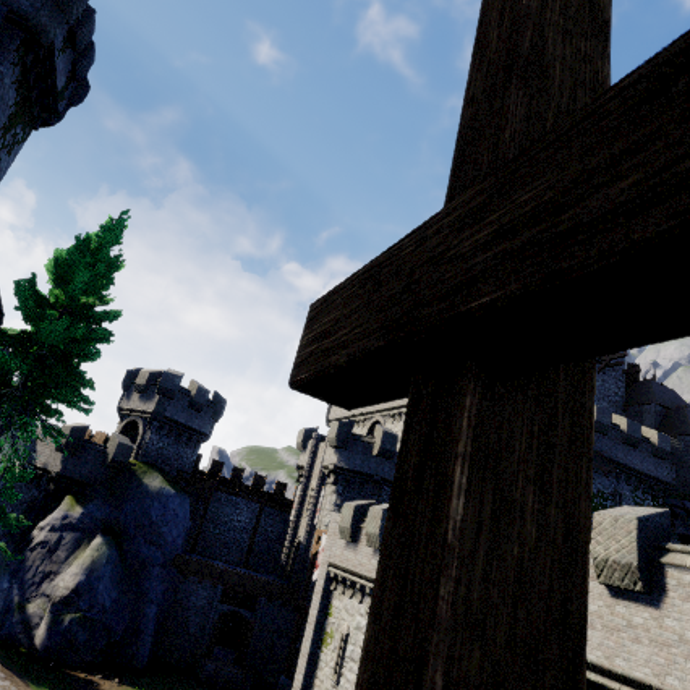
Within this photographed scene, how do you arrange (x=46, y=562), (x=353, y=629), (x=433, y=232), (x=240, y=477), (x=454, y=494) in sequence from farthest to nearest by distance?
1. (x=240, y=477)
2. (x=46, y=562)
3. (x=353, y=629)
4. (x=433, y=232)
5. (x=454, y=494)

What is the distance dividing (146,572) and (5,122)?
26784mm

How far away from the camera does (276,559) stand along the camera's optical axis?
145ft

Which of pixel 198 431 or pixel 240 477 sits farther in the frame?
pixel 240 477

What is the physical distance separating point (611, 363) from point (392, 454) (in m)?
26.1

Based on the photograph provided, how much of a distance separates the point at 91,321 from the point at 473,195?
21.1 meters

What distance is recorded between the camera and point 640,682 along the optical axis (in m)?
14.6

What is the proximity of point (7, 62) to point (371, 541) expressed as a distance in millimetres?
26954

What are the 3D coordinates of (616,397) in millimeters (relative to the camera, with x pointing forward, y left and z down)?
(52285, -24522, 4372)

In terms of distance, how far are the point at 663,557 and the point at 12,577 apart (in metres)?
31.7

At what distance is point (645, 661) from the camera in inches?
580

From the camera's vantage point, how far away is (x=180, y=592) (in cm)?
3397

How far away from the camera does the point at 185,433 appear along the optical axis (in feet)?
133

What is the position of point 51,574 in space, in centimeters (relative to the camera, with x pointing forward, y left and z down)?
(2963, 1714, 1310)

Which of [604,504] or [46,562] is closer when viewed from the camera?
[46,562]

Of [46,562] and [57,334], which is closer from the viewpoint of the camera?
[57,334]

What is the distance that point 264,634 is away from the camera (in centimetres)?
3591

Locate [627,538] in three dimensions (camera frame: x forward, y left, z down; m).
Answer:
(15.49, -7.33, 4.98)

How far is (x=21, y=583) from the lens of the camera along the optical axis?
28990mm

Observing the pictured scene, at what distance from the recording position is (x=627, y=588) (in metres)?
15.4

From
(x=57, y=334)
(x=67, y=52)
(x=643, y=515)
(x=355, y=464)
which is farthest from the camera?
(x=355, y=464)

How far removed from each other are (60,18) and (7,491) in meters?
25.6

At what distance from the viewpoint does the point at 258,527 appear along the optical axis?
43867 millimetres
